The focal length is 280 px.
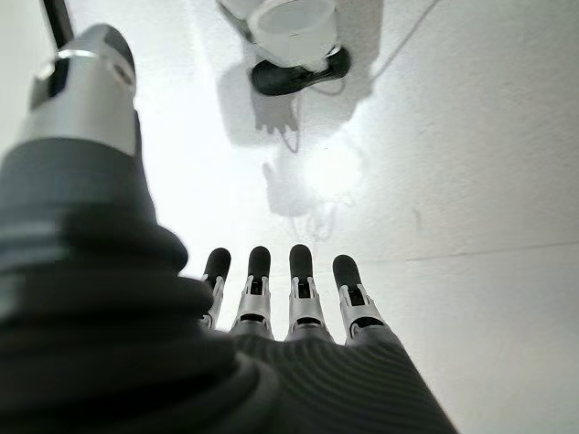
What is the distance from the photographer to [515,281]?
63.8 centimetres

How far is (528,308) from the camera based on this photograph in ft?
2.140

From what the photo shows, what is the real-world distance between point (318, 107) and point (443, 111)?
0.745 ft

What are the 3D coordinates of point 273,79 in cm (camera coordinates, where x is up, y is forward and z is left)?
(25.3, 50.9, 2.9)

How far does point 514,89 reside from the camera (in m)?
0.536

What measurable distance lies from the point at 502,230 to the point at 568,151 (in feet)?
0.585

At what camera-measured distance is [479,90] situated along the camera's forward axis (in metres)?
0.537

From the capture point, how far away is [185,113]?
562mm

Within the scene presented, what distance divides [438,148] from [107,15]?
682mm

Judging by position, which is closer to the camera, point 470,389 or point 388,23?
point 388,23

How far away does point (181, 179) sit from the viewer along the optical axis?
0.602m

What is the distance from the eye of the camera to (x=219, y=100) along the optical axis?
0.554m

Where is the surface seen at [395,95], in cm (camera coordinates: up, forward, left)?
(22.9, 54.4, -19.7)

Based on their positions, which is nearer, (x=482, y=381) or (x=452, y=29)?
(x=452, y=29)

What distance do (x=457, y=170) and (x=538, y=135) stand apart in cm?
14.2

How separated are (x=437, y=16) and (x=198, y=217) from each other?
589mm

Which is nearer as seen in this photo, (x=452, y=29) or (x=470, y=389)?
(x=452, y=29)

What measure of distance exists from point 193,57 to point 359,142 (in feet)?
1.197

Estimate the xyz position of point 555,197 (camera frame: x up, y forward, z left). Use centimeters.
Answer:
(3.9, 58.8, -50.1)

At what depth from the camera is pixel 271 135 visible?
1.871 ft

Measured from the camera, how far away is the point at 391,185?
1.949 ft
